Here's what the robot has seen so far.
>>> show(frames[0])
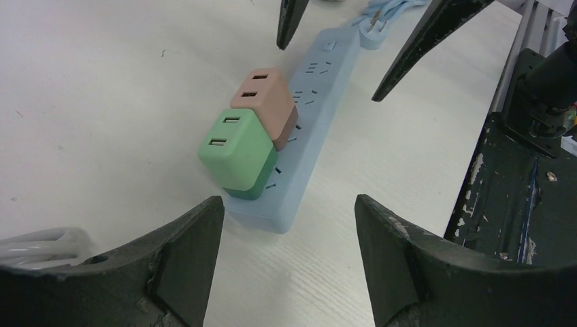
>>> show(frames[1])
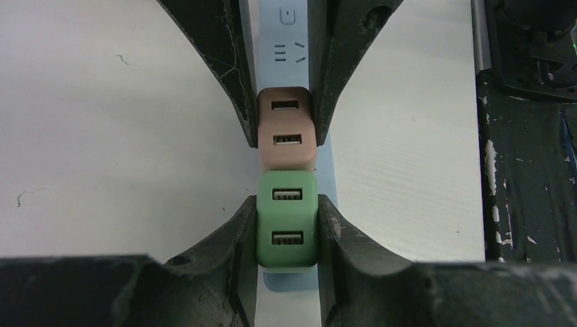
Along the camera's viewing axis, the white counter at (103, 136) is 220 millimetres out.
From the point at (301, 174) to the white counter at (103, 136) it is 177 millimetres.
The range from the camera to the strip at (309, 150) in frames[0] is 213 millimetres.
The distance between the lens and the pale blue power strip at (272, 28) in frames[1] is 215 millimetres.
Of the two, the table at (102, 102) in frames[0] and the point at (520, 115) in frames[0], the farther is the point at (520, 115) in frames[0].
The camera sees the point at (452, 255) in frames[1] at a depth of 186 millimetres.
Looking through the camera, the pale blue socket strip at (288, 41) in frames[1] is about 212 millimetres away.
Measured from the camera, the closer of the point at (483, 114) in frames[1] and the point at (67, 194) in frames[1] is the point at (67, 194) in frames[1].
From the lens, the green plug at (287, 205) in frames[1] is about 119 millimetres away.
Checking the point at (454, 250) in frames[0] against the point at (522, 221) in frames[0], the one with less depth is the point at (454, 250) in frames[0].
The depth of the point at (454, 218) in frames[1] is 198 millimetres.
